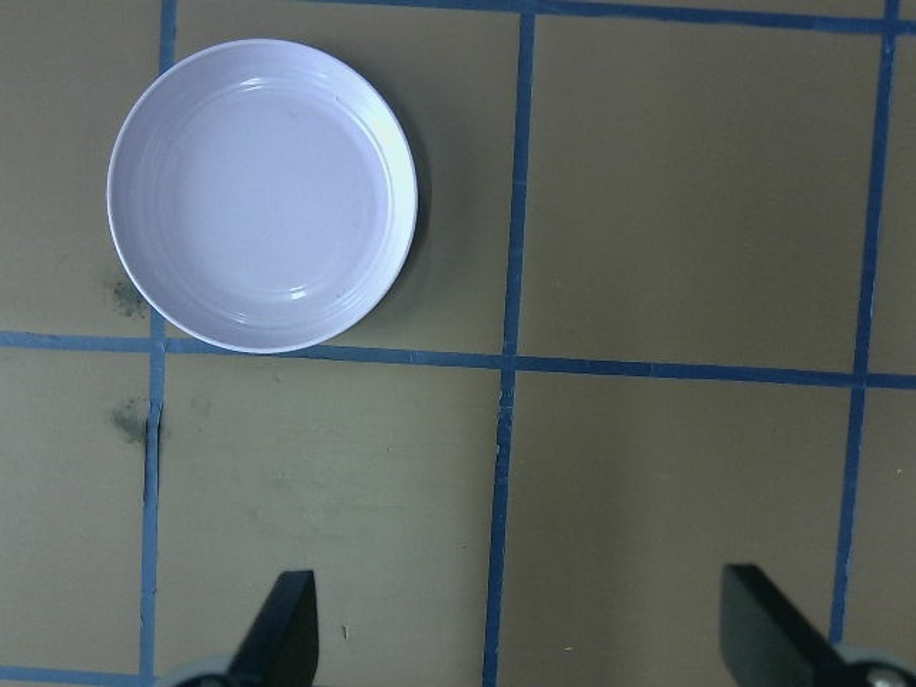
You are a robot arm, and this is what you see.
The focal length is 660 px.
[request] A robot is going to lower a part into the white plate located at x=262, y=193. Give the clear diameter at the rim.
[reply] 0.19 m.
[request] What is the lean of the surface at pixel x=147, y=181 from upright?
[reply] 61 degrees.
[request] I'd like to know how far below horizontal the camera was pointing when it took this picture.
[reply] 87 degrees.
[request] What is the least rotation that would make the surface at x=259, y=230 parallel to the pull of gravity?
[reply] 89 degrees.
